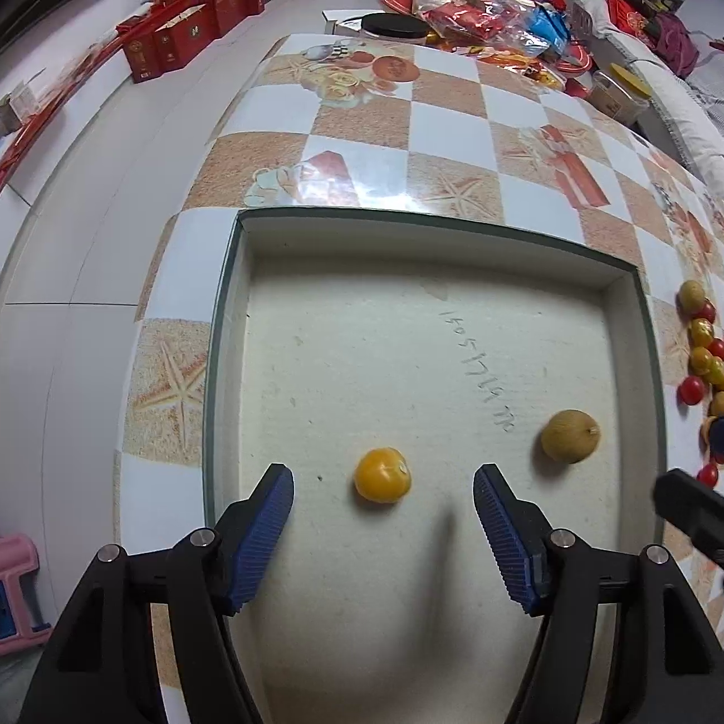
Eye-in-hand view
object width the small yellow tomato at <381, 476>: 2.1 cm
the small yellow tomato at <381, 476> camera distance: 12.4 cm
